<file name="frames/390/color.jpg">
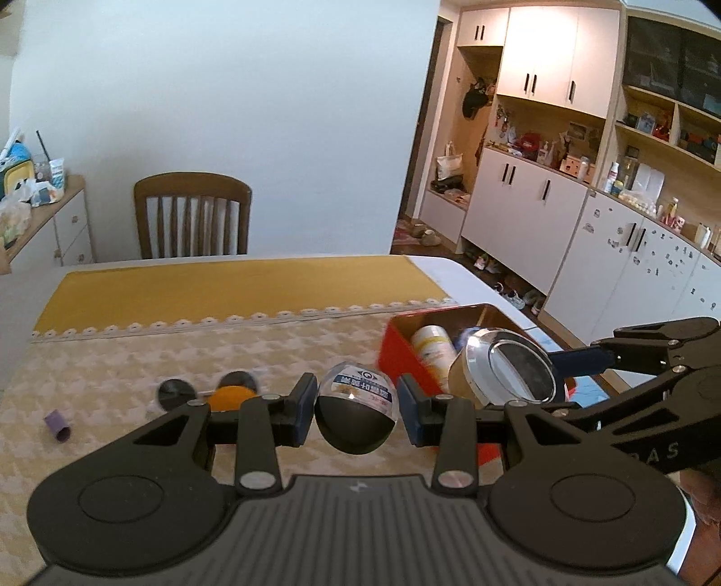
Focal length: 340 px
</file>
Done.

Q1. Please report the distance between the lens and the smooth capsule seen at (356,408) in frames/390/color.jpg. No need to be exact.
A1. That's 0.14 metres.

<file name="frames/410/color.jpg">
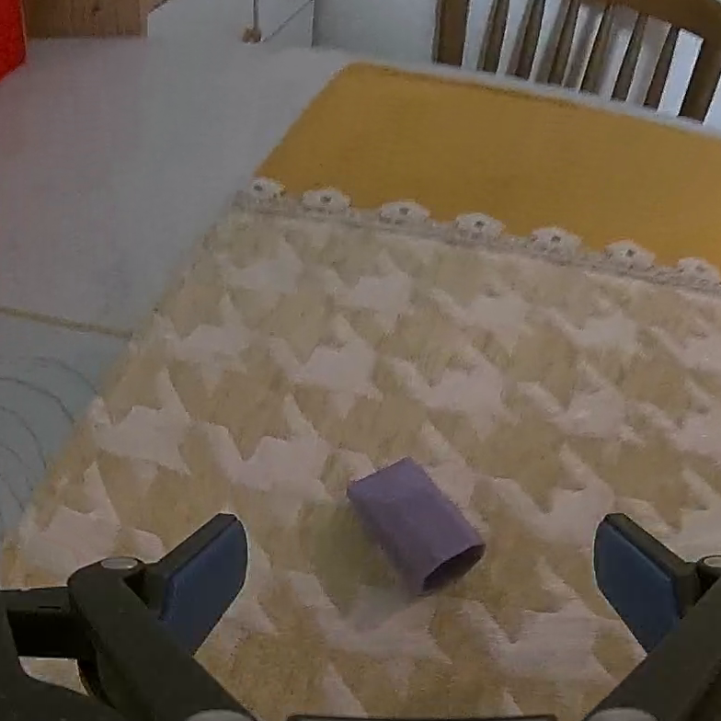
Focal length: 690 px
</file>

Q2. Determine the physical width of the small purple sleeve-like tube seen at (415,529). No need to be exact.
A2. Just about 0.02 metres.

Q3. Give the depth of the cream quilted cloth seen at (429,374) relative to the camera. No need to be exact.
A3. Maybe 0.23 metres.

